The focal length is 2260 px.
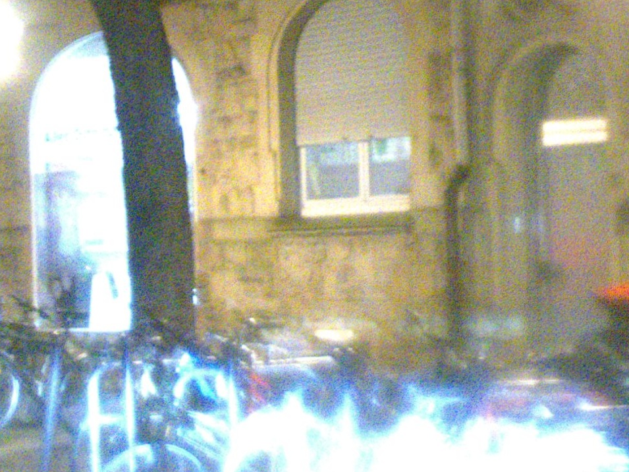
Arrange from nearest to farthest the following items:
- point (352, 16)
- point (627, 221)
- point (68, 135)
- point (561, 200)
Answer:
point (627, 221), point (561, 200), point (352, 16), point (68, 135)

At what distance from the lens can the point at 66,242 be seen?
24.1 m

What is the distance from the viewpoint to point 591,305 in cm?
1851

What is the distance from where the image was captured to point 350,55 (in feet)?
67.8

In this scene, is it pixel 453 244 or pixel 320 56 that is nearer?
pixel 453 244

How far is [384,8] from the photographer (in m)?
20.3

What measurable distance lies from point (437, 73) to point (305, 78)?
2.21 meters

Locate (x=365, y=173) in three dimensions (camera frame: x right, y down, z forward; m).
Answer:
(0.46, -0.57, 20.69)

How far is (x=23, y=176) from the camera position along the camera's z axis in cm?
2446

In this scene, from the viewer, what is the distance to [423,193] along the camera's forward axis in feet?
65.1

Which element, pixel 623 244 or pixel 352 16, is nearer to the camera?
pixel 623 244

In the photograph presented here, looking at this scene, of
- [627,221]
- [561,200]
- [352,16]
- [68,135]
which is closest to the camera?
[627,221]

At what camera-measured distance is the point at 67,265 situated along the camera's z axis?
79.0 feet

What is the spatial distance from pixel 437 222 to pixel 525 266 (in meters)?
1.08

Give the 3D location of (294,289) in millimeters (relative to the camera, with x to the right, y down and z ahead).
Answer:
(-185, 495, 21144)

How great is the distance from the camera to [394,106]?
2022 centimetres

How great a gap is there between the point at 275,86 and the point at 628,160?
4893 millimetres

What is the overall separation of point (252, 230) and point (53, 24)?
3689mm

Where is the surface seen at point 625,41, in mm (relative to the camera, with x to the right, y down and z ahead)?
(2386, -1482, 17372)

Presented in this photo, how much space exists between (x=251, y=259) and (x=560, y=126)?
433 centimetres

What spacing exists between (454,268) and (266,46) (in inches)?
140

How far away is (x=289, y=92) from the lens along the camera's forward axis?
69.5 ft
